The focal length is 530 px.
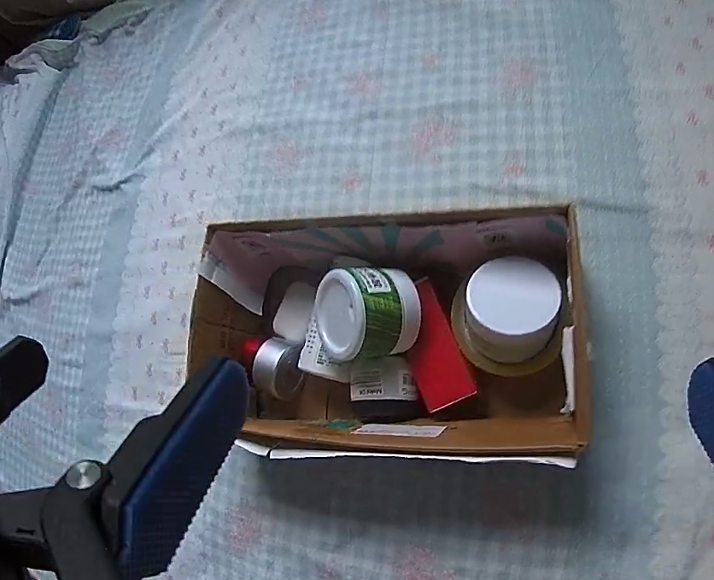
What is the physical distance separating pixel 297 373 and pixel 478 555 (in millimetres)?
214

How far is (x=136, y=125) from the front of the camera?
68.6 centimetres

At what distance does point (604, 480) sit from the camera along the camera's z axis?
13.76 inches

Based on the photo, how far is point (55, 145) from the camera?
792mm

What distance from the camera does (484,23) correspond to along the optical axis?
0.485 meters

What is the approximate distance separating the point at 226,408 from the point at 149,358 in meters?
0.494

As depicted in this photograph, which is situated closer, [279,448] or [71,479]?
[71,479]

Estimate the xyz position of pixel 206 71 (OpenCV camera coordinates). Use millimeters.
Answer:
(-217, -286, 651)

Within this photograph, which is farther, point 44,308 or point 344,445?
point 44,308

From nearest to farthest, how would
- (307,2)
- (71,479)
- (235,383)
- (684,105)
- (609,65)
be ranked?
(71,479) → (235,383) → (684,105) → (609,65) → (307,2)

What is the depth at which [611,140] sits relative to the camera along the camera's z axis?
0.402m

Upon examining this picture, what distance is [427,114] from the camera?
0.487 m

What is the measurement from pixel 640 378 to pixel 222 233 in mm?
365

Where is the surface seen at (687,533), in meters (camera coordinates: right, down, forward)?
(0.234, 0.197, 0.307)

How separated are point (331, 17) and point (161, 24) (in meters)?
0.347

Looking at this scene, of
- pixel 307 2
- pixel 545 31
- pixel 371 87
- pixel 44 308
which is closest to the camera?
pixel 545 31

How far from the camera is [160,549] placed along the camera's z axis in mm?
84

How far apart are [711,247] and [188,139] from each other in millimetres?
594

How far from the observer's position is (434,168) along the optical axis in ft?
1.542

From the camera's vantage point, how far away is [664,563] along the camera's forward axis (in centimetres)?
30.9

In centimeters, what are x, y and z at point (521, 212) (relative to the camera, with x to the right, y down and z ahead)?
(10.9, -5.1, 33.5)

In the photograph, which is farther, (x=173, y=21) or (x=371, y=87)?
(x=173, y=21)

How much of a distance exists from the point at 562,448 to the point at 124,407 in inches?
19.11
